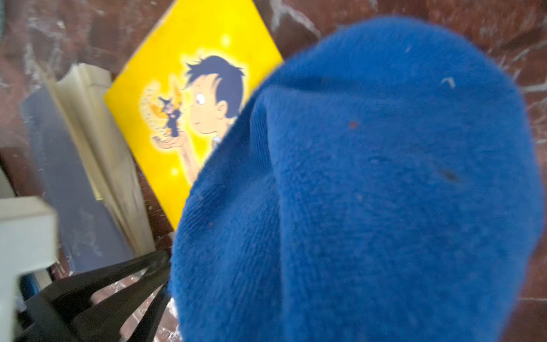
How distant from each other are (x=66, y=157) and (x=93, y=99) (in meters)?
0.065

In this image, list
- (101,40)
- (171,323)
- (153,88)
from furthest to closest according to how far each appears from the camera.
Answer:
(171,323), (101,40), (153,88)

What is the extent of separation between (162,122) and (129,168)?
0.068m

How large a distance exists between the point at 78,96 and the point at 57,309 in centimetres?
16.0

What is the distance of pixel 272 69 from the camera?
132 millimetres

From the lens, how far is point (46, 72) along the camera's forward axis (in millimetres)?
205

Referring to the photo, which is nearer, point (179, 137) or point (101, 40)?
point (179, 137)

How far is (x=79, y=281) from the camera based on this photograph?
145 mm

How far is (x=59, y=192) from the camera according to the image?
0.670 feet

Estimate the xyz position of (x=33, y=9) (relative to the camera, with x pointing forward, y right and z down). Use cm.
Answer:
(19.5, -24.4, -15.2)

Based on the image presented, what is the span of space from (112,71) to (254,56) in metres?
0.149

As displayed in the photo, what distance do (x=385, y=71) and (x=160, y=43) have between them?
153mm

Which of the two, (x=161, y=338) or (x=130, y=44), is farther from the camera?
(x=161, y=338)

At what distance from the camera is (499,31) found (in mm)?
112

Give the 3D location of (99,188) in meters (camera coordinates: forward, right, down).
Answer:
(0.182, -0.164, 0.015)

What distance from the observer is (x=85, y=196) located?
18.8cm

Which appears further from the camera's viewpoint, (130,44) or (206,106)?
(130,44)

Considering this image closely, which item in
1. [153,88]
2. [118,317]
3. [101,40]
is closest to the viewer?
[118,317]

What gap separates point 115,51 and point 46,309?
0.195 metres

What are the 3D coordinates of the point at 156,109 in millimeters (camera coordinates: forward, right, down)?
(159, -95, -46)

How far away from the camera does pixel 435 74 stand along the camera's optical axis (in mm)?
96

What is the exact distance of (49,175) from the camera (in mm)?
209

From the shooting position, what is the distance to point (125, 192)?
191 millimetres
